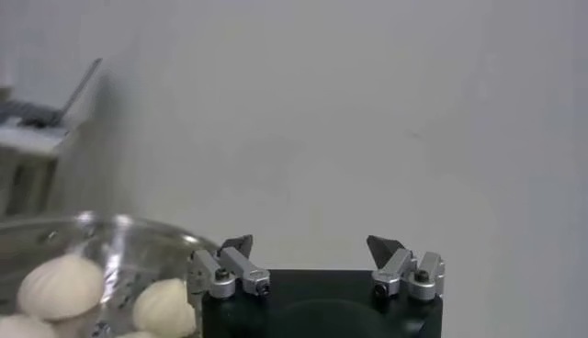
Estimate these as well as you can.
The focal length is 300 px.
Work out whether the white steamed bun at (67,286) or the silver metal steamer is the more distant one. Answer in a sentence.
The silver metal steamer is more distant.

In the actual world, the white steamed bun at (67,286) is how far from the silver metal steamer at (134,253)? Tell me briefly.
Just about 4.7 inches.

